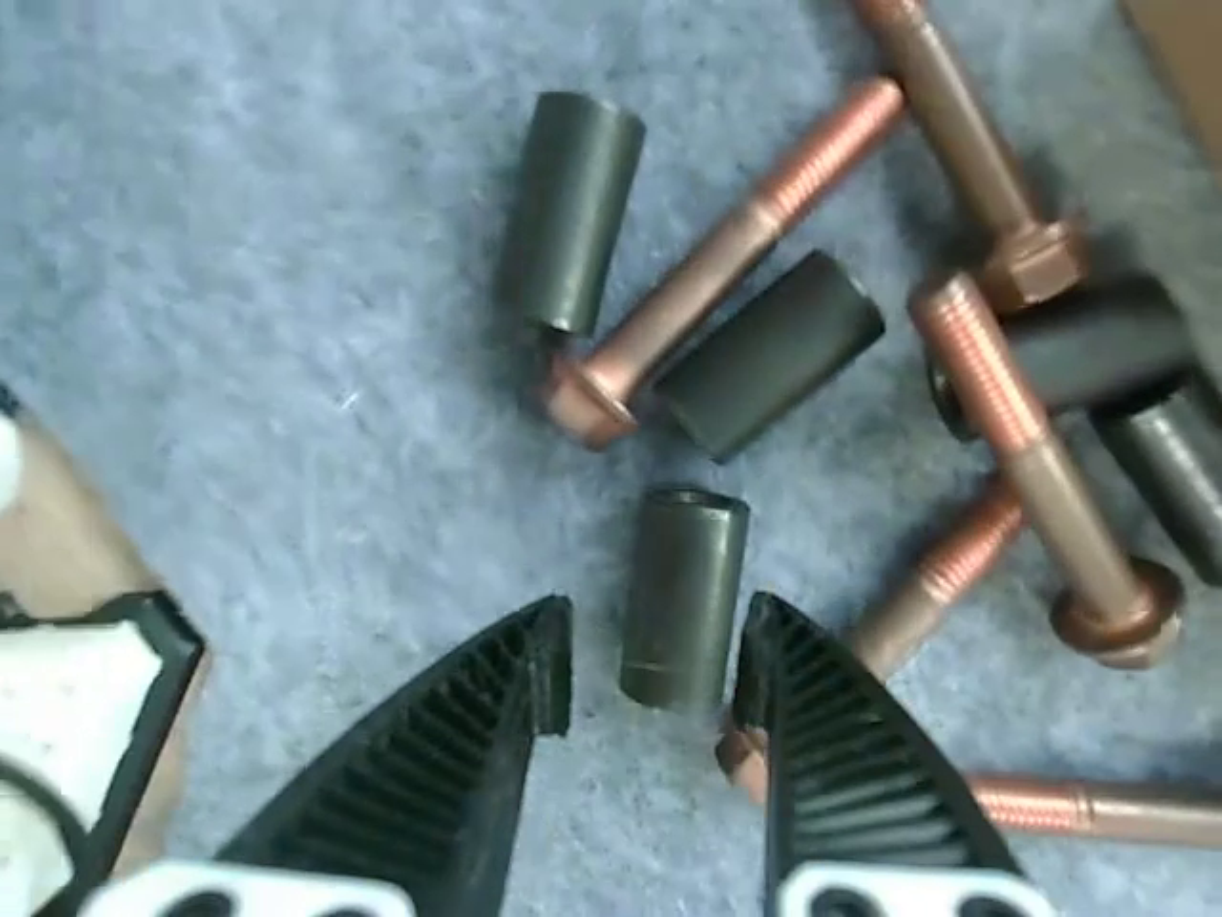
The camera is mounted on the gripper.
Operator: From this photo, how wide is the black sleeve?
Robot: roughly 1.8 cm
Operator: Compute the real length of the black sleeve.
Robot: roughly 3.6 cm
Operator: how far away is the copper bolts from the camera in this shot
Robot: roughly 13.6 cm
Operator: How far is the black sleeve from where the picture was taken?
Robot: roughly 13.8 cm
